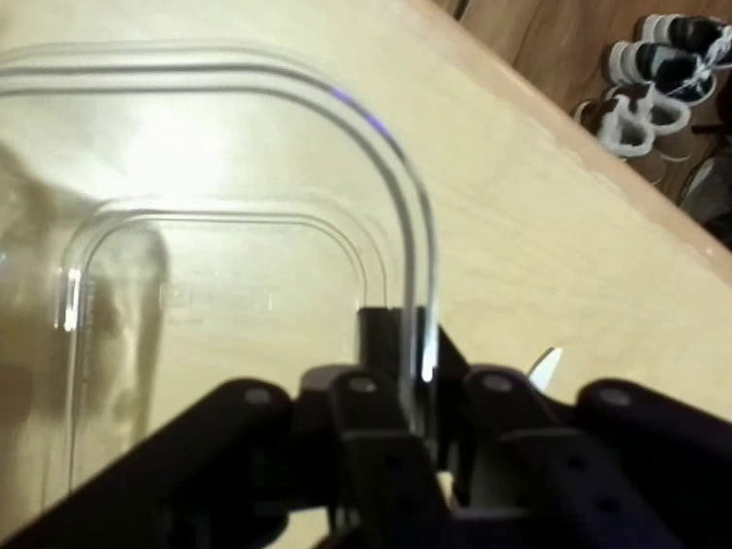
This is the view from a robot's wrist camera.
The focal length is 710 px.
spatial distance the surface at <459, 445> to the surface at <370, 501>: 46mm.
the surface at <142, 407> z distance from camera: 307mm.
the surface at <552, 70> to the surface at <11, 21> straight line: 1259mm.
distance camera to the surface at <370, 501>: 88mm.
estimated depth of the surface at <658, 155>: 1539mm.
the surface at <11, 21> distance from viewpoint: 267mm.
